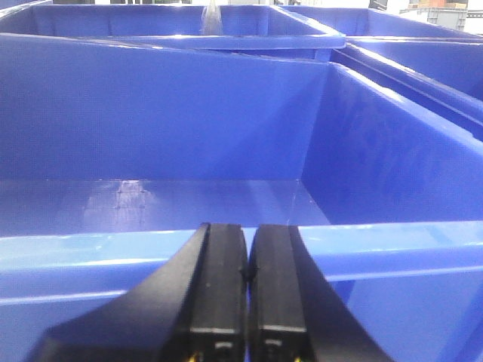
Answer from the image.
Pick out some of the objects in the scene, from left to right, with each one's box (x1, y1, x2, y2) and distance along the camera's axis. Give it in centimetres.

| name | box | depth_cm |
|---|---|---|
| blue plastic bin | [0, 5, 345, 60] | 79.3 |
| blue plastic bin | [0, 34, 483, 362] | 45.7 |
| blue plastic bin | [283, 6, 483, 39] | 102.3 |
| blue plastic bin | [331, 40, 483, 140] | 62.9 |

